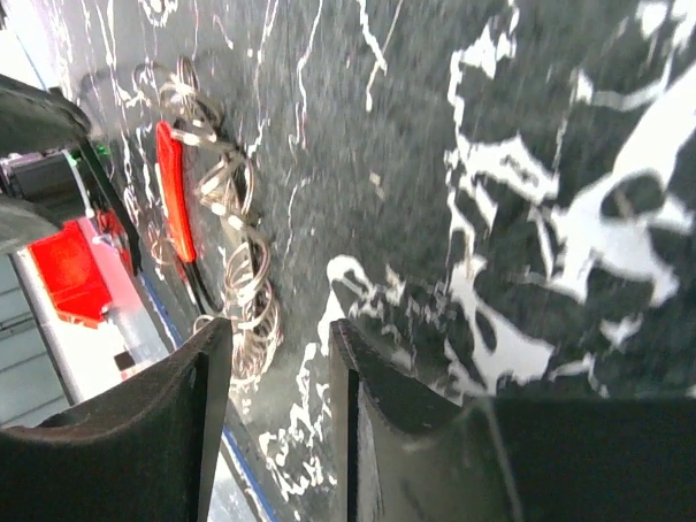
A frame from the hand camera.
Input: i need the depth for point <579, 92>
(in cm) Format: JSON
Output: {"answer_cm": 7.6}
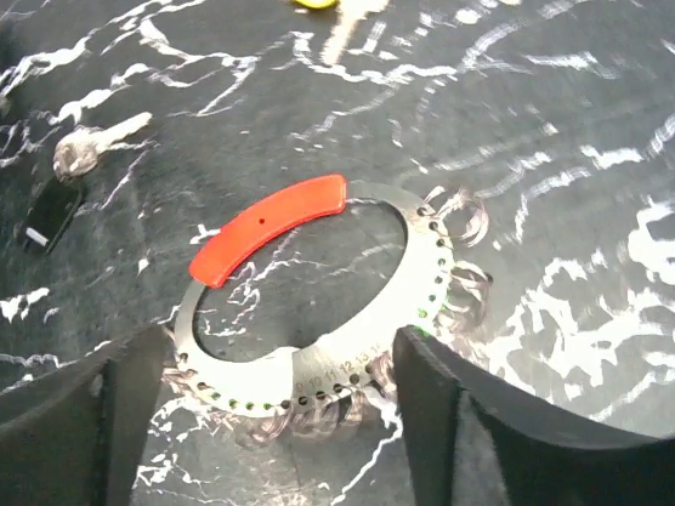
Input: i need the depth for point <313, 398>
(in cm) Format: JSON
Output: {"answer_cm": 22.9}
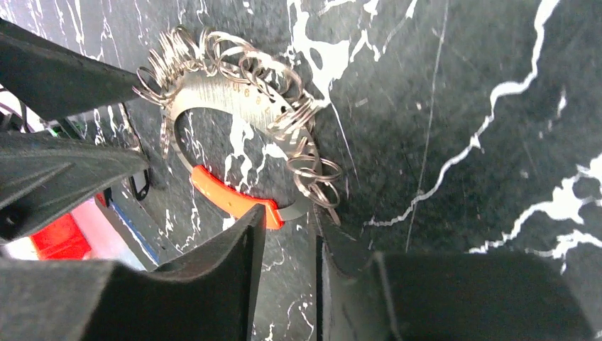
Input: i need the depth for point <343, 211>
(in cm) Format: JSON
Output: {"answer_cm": 14.1}
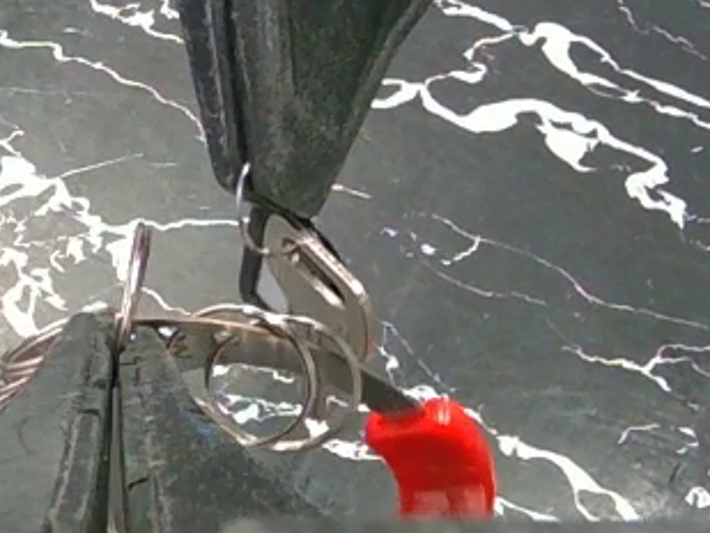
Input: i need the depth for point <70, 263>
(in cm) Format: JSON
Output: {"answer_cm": 32.4}
